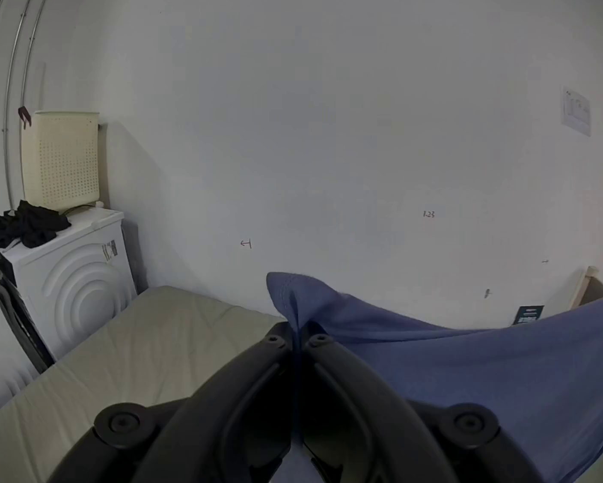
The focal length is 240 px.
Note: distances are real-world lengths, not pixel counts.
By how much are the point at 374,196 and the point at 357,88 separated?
354 mm

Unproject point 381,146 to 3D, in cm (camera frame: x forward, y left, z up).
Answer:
(69.5, -25.3, 29.4)

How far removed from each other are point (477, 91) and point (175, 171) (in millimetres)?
1168

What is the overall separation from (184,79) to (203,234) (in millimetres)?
643

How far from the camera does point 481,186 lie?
65.8 centimetres

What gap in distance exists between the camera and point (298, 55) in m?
0.638

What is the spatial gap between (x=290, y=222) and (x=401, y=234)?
38.6 cm

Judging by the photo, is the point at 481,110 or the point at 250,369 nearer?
the point at 250,369

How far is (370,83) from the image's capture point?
24.81 inches

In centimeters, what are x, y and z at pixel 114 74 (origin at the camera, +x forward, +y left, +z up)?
(78.3, 95.7, 82.6)

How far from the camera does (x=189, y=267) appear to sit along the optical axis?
3.401ft

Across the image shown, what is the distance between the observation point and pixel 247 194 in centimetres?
85.0

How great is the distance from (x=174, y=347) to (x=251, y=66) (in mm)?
996

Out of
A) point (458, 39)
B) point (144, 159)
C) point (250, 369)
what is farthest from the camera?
point (144, 159)

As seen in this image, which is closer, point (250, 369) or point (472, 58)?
point (250, 369)

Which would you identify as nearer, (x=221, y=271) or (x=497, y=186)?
(x=497, y=186)

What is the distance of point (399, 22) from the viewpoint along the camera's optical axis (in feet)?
1.721

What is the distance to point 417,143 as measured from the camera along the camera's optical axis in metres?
0.665

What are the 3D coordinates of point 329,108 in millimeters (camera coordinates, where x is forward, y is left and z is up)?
(686, -92, 419)

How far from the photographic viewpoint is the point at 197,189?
891mm

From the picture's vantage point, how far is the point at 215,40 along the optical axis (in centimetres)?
65.8

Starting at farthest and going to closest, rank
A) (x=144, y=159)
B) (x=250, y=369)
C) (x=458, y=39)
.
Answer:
(x=144, y=159)
(x=458, y=39)
(x=250, y=369)

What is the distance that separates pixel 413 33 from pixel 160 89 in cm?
99.8
